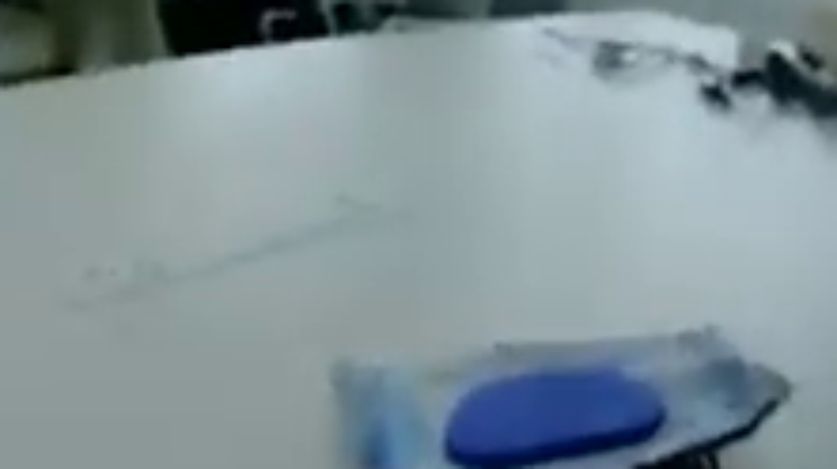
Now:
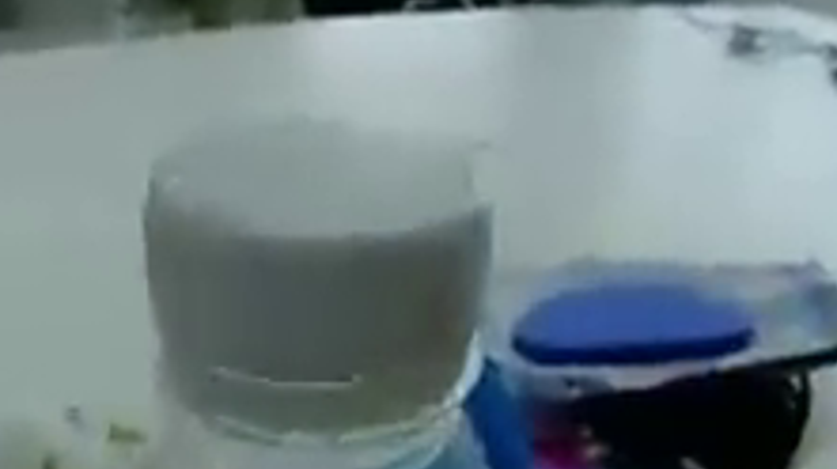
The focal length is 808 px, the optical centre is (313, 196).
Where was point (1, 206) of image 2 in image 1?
out of view
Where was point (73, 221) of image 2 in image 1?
out of view
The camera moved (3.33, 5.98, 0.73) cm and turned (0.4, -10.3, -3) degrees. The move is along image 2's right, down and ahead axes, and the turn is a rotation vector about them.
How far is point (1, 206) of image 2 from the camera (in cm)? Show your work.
Same point in image 1: out of view, so can't triangulate
Estimated depth ≈ 52.1 cm
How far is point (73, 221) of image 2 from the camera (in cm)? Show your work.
Same point in image 1: out of view, so can't triangulate
Estimated depth ≈ 50.2 cm
